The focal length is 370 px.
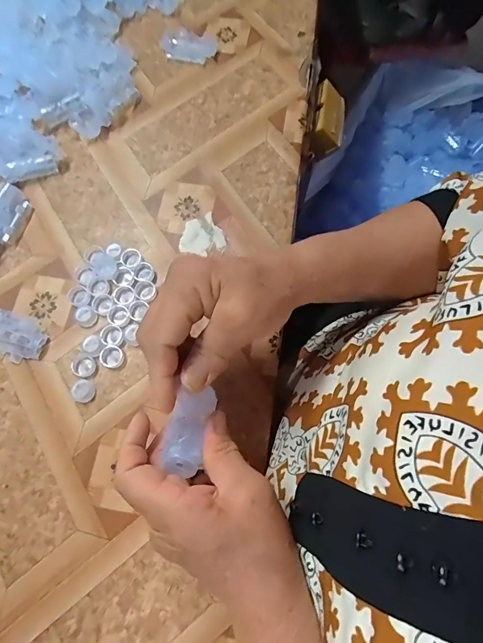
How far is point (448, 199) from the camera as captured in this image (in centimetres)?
31.9

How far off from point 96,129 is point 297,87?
0.796 feet

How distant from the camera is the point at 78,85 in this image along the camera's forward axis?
42.9 cm

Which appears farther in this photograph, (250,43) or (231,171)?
(250,43)

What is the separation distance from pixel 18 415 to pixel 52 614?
160 millimetres

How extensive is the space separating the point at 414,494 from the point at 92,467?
0.858 feet

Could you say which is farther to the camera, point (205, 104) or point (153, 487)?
point (205, 104)

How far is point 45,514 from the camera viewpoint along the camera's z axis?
0.307 meters

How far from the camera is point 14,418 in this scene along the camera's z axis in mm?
334

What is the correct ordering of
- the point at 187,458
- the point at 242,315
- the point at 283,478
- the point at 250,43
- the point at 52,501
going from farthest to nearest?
the point at 250,43 → the point at 52,501 → the point at 283,478 → the point at 187,458 → the point at 242,315

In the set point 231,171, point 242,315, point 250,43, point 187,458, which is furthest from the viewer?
point 250,43

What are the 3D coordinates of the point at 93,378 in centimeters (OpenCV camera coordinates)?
(-13.6, 5.3, 34.2)

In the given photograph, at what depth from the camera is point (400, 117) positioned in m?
0.931

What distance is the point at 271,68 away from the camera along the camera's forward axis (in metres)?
0.458

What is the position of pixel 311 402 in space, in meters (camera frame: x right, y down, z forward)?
(0.055, 0.064, 0.291)

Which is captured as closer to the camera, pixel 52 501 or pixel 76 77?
pixel 52 501

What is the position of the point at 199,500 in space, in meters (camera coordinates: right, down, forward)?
(-0.025, 0.106, 0.218)

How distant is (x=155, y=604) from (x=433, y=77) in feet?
3.622

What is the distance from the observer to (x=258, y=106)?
44.1 cm

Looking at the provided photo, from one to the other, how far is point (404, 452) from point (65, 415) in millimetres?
284

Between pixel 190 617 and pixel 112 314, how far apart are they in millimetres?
260

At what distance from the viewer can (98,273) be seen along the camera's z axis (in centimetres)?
36.9

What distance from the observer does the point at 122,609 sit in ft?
0.933
